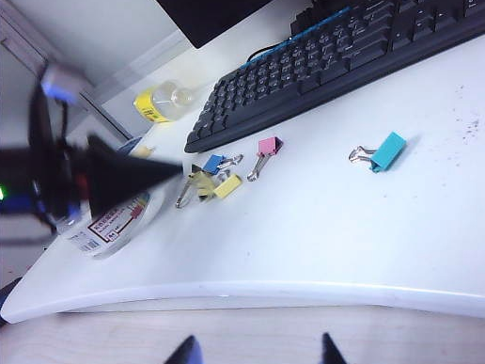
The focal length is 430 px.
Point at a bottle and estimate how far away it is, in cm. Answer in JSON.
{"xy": [166, 102], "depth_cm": 71.8}
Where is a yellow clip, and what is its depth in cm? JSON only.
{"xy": [233, 182], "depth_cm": 40.6}
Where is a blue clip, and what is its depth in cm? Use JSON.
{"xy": [383, 156], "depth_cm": 28.0}
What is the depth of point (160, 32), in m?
0.778
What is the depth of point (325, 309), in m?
0.304
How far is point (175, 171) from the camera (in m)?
0.391
